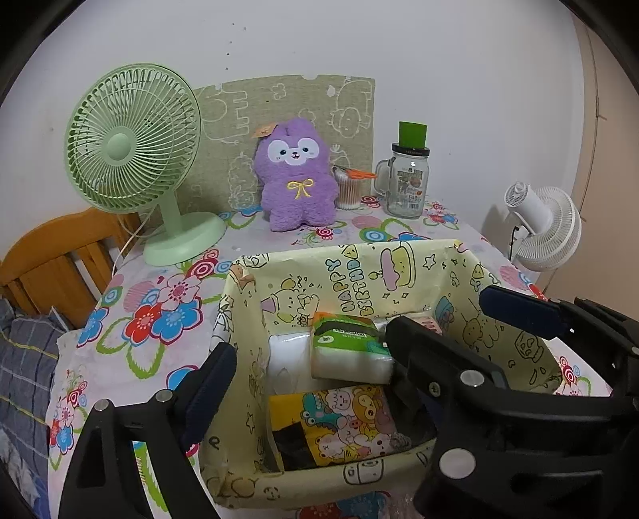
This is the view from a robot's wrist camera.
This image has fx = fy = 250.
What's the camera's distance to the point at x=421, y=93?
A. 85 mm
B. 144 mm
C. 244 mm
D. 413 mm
D
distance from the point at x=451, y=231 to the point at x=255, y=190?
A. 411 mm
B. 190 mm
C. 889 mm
A
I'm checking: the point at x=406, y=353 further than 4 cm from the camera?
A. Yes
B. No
A
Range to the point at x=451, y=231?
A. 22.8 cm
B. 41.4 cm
B
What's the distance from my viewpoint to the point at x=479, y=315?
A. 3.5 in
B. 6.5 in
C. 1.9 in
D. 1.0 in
B
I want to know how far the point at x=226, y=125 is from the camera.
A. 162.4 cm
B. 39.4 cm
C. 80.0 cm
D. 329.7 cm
B
